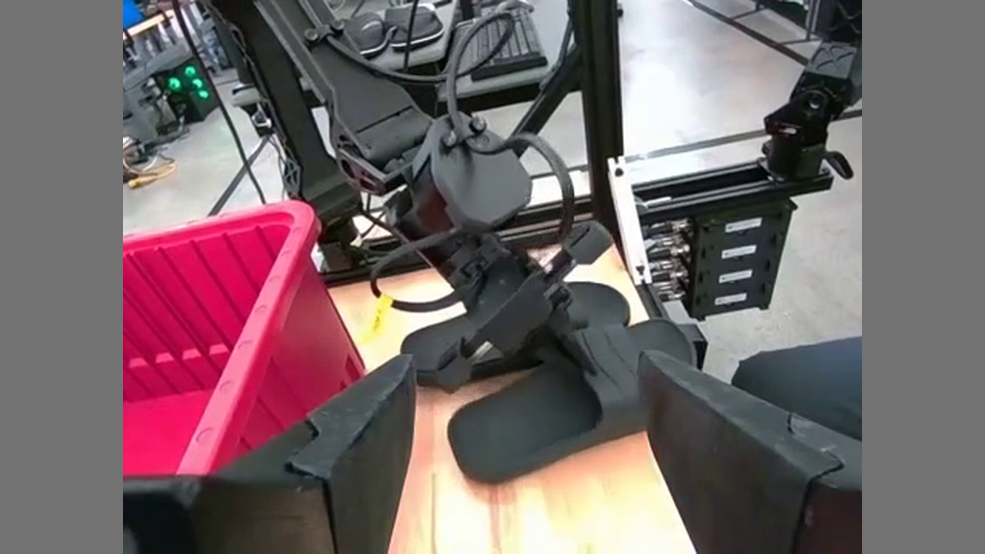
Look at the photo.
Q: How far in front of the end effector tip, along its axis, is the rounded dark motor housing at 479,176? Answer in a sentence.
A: Along where the gripper points, the separation between its tips and the rounded dark motor housing at 479,176 is 230 millimeters.
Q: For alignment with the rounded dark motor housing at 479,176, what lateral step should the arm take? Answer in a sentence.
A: The side offset from the fingertips to the rounded dark motor housing at 479,176 works out to 11 millimeters to the left.
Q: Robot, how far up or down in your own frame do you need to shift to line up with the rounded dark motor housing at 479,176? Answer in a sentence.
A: In the gripper's own frame, the rounded dark motor housing at 479,176's up/down displacement from the approach line is 10 millimeters up.
